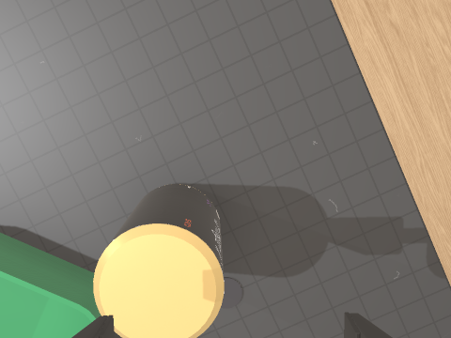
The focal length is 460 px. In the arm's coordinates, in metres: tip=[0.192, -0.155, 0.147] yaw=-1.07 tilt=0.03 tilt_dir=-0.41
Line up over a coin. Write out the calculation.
Coin: pixel (231, 293)
Spot straight below the gripper: (220, 217)
Offset right in the image ≈ 0.007 m
Offset up in the image ≈ -0.060 m
Image right, in the arm's axes = (cos(yaw), sin(yaw)) = (cos(-1.07), sin(-1.07)) = (0.480, -0.877)
Image up, in the arm's axes = (-sin(yaw), cos(yaw)) = (0.877, 0.480)
Move = offset right × image right + offset up × image up = 0.007 × (0.480, -0.877) + (-0.060) × (0.877, 0.480) = (-0.049, -0.035) m
Goal = tip + move = (0.192, -0.155) + (-0.049, -0.035) = (0.143, -0.190) m
Distance to move = √((-0.049)² + (-0.035)²) = 0.060 m
Lined up before the move (within 0.02 m)? 0.060 ≥ 0.02, so no
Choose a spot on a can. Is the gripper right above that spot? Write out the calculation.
Can: pixel (163, 267)
Spot straight below the gripper: (220, 217)
Offset right in the image ≈ -0.030 m
Offset up in the image ≈ 0.006 m, ignoring height (the point only appears below the landing spot because of the viewpoint)
Image right, in the arm's axes = (cos(yaw), sin(yaw)) = (cos(-1.07), sin(-1.07)) = (0.480, -0.877)
Image up, in the arm's axes = (-sin(yaw), cos(yaw)) = (0.877, 0.480)
Move = offset right × image right + offset up × image up = -0.030 × (0.480, -0.877) + 0.006 × (0.877, 0.480) = (-0.009, 0.029) m
Goal = tip + move = (0.192, -0.155) + (-0.009, 0.029) = (0.183, -0.126) m
Distance to move = √((-0.009)² + 0.029²) = 0.030 m
Lined up (within 0.02 m)? 0.030 ≥ 0.02, so no
